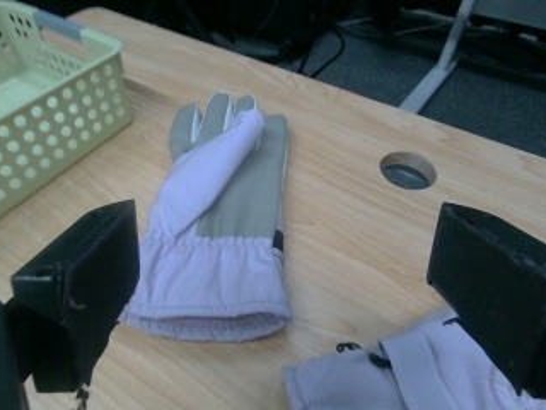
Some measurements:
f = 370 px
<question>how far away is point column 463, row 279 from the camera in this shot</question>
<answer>About 0.085 m from the camera.</answer>
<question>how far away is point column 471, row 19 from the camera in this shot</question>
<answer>About 1.792 m from the camera.</answer>
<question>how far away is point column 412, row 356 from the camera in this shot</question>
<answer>About 0.201 m from the camera.</answer>
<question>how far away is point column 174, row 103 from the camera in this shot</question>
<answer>About 0.408 m from the camera.</answer>
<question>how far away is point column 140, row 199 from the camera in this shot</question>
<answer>About 0.318 m from the camera.</answer>
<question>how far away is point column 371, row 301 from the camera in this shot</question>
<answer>About 0.264 m from the camera.</answer>
